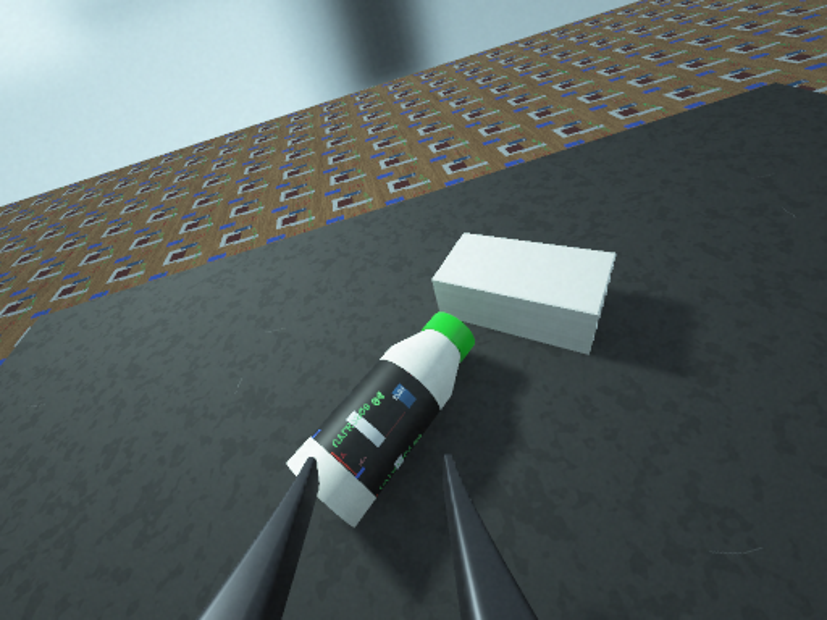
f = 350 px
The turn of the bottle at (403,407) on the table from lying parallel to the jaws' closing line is 50°.
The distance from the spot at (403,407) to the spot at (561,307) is 3.9 in.
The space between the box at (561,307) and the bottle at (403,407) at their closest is 0.9 in.
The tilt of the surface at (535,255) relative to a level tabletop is 0°.
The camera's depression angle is 45°.
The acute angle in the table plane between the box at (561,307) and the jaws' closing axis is 31°.
